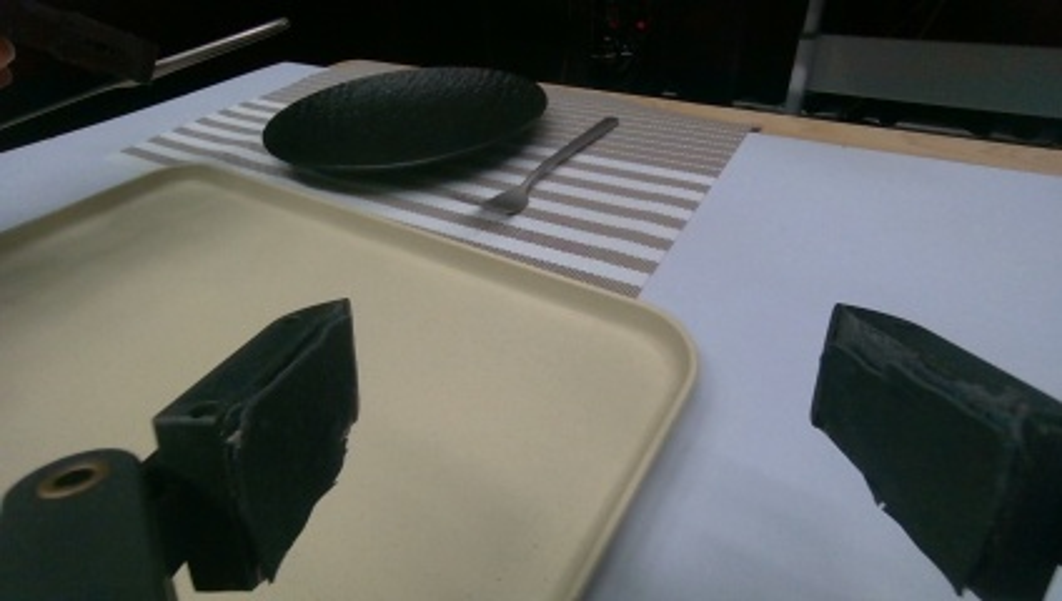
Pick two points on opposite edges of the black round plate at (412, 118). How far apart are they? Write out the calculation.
Actual size ≈ 20.4 cm
Edge pixels: (263, 142), (545, 95)
Size in pixels = √((545 − 263)² + (142 − 95)²) = 286 px
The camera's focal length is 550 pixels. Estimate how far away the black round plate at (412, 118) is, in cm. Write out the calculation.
Depth = focal length × actual size ÷ size in pixels = 550 × 20.4 ÷ 286 = 39.2 cm
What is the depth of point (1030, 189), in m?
0.304
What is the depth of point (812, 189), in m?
0.319
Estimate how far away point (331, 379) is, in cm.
8.0
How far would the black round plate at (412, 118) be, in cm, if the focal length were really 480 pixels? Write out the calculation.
Depth = focal length × actual size ÷ size in pixels = 480 × 20.4 ÷ 286 = 34.2 cm
